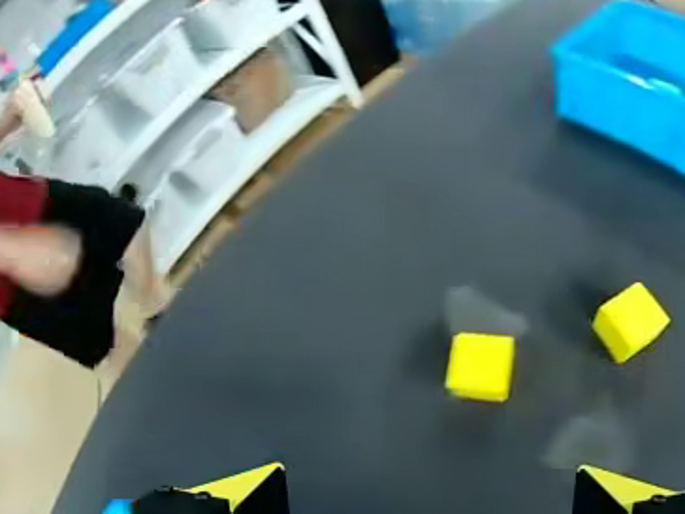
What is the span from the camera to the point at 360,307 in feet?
0.906

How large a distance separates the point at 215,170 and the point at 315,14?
687 millimetres

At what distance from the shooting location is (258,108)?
1.545m

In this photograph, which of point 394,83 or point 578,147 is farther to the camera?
point 394,83

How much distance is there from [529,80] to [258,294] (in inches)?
13.03

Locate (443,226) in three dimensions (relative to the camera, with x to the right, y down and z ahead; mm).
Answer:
(73, -23, 285)

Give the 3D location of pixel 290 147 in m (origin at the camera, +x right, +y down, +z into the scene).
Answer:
(-0.239, -0.480, 1.696)

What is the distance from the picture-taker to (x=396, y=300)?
268mm

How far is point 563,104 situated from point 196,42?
4.603ft

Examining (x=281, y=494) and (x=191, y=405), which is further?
(x=191, y=405)

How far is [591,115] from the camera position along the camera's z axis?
0.871 feet

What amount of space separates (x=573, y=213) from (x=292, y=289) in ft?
0.718

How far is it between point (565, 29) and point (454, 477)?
20.06 inches

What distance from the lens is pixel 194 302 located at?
35.3cm

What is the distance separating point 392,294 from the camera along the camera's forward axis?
0.271 meters

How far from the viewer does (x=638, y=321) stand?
6.55 inches

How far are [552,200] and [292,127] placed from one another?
141.3 centimetres

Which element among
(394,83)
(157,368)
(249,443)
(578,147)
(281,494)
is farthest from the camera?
(394,83)

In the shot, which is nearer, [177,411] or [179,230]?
[177,411]

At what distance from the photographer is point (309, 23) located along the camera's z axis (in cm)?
144.8

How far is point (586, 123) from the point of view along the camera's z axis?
10.93 inches

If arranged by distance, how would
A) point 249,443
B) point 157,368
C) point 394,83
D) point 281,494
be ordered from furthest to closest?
1. point 394,83
2. point 157,368
3. point 249,443
4. point 281,494

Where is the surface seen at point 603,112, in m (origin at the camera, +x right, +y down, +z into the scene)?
(0.196, -0.127, 0.253)
